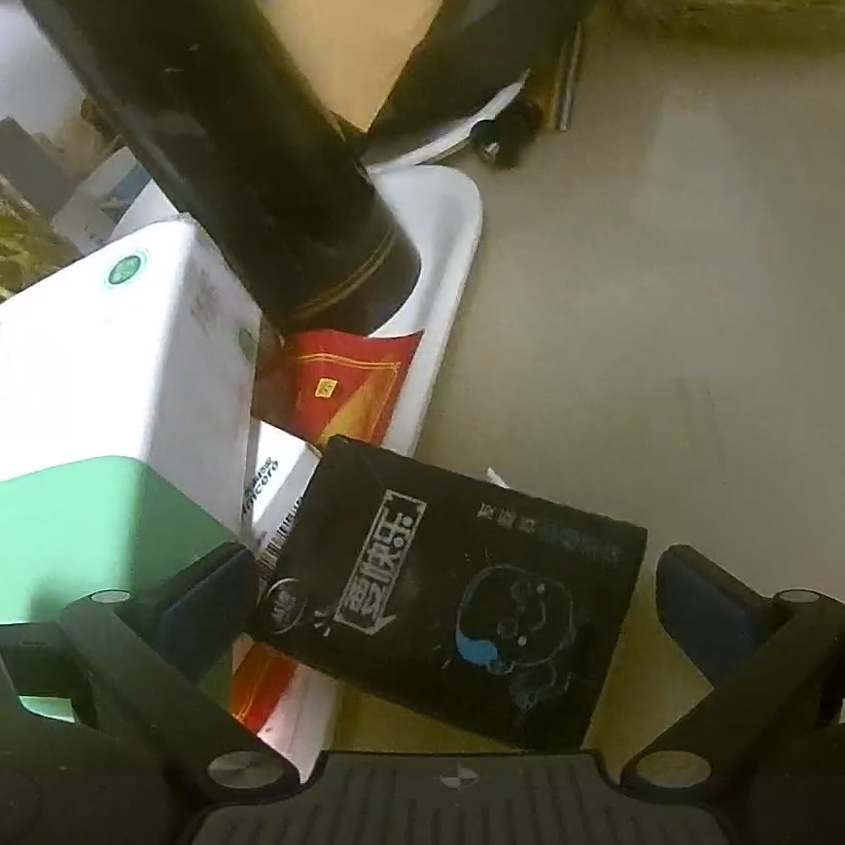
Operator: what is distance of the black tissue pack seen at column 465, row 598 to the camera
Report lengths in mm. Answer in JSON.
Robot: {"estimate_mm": 142}
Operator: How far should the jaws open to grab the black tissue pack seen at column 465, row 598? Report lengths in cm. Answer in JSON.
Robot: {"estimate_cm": 5}
